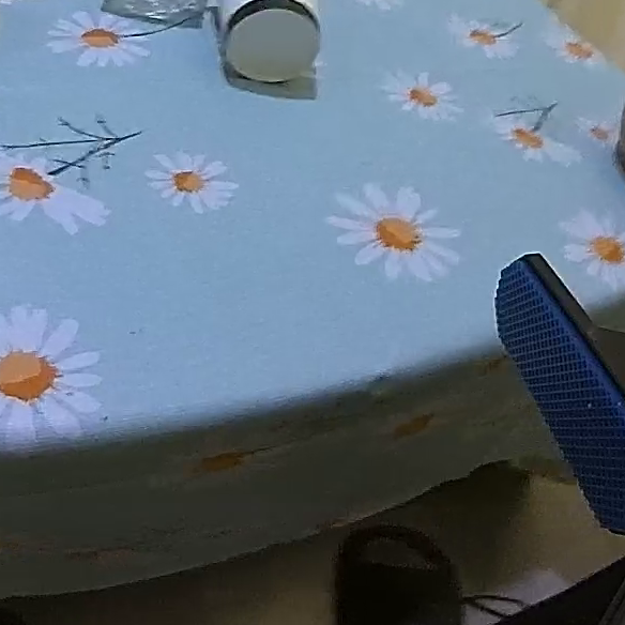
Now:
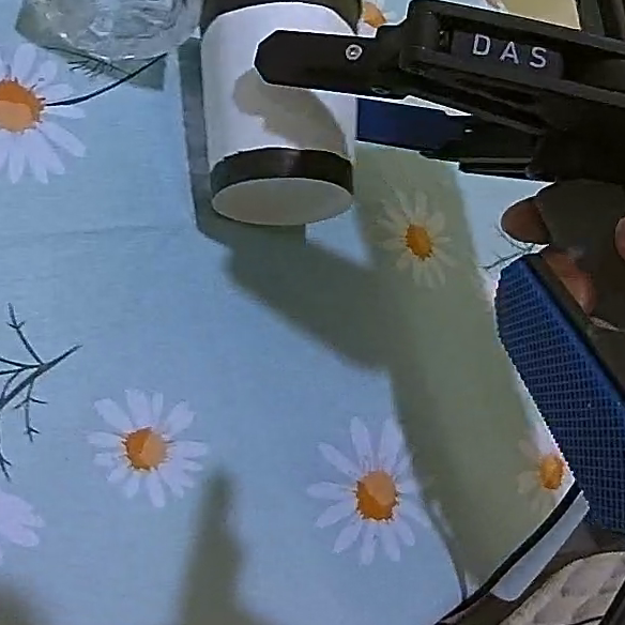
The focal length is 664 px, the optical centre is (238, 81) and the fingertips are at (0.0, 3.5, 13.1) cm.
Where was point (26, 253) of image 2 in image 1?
[109, 91]
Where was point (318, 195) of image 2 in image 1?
[290, 26]
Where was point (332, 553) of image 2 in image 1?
[353, 264]
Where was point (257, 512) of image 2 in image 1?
[280, 230]
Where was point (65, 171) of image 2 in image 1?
[135, 62]
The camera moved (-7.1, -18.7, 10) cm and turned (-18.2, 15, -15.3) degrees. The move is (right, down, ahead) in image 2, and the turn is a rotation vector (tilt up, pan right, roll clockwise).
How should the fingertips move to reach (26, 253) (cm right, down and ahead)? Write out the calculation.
Same point in image 1: (109, 91)
Lens distortion: noticeable, but triangulation still works here
With the camera's turn undone = (109, 91) rotated by (18.2, -15, 15.3) degrees = (-66, -201)
Disparity in y = -201 - 253 = -454 px
Pixels from centre = -201 - 81 = -282 px
Depth = (focal length × move down - pixels from centre × move ahead) / disparity = (664 × (-18.7) - (-282) × 10) / (-454) = (-12416.8 - (-2820)) / (-454) = -9596.8 / (-454) = 21.1 cm
Right of the camera ≈ -7.2 cm
Down from the camera ≈ 5.8 cm
Offset = (right, down, depth) - fingertips = (-7.2, 5.8, 21.1) - (0.0, 3.5, 13.1) = (-7.2, 2.3, 8.0) cm
Is that point where the fingertips would close? no
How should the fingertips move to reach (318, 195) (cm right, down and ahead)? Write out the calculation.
Same point in image 1: (290, 26)
Lens distortion: small
With the camera's turn undone = (290, 26) rotated by (18.2, -15, 15.3) degrees = (157, -207)
Disparity in y = -207 - 195 = -402 px
Pixels from centre = -207 - 81 = -288 px
Depth = (focal length × move down - pixels from centre × move ahead) / disparity = (664 × (-18.7) - (-288) × 10) / (-402) = (-12416.8 - (-2880)) / (-402) = -9536.8 / (-402) = 23.7 cm
Right of the camera = (x - centre x) × depth / focal length = (318 - 238) × 23.7 / 664 = 2.9 cm
Down from the camera = (y - centre y) × depth / focal length = (195 - 81) × 23.7 / 664 = 4.1 cm
Offset = (right, down, depth) - fingertips = (2.9, 4.1, 23.7) - (0.0, 3.5, 13.1) = (2.9, 0.6, 10.6) cm
Is that point where the fingertips would close? no
